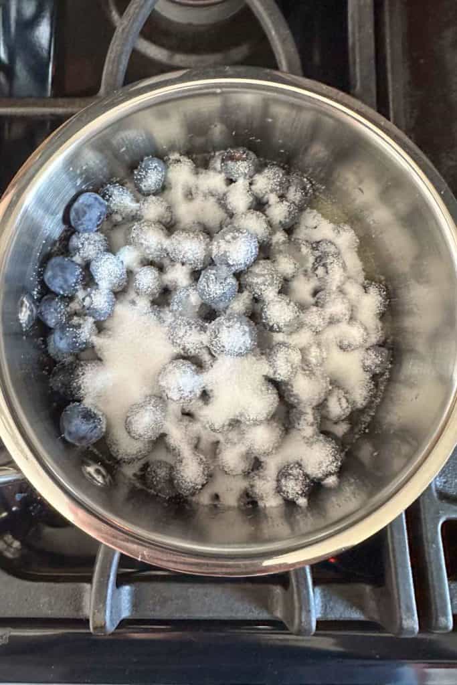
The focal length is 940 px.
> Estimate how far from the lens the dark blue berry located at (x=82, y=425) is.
About 32.4 cm.
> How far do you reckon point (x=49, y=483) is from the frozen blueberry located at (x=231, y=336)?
About 8.0 cm.
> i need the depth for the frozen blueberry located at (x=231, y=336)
About 32.8 cm.
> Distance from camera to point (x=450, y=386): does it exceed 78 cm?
No.
